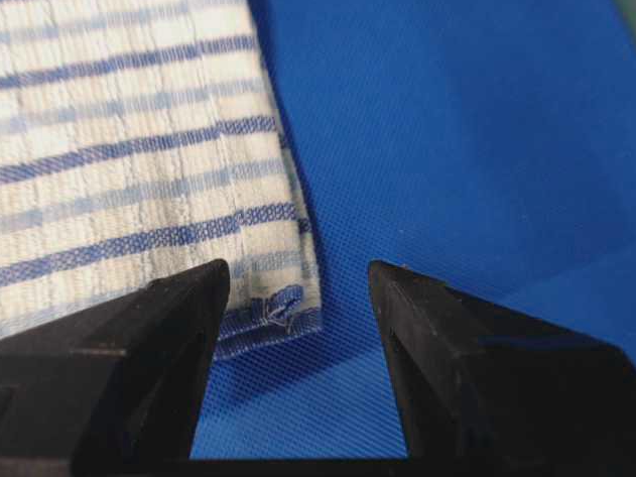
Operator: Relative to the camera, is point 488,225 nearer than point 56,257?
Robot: no
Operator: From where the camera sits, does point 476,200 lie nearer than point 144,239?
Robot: no
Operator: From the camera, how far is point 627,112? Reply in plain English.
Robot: Point 627,112 is at a depth of 224 mm.
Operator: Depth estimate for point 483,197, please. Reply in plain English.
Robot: Point 483,197 sits 202 mm from the camera.
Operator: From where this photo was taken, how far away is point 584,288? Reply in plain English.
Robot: Measured from the camera, point 584,288 is 204 mm away.
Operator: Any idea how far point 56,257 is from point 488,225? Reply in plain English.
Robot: A string stretched from point 56,257 to point 488,225 would measure 122 mm.
